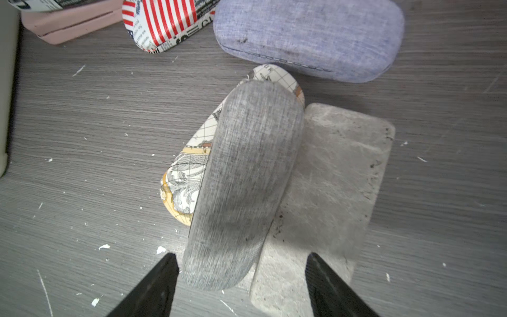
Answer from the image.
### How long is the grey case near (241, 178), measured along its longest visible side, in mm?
It's 136 mm long.

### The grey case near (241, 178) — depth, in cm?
That's 10.9 cm.

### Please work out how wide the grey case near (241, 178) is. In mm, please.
The grey case near (241, 178): about 54 mm.

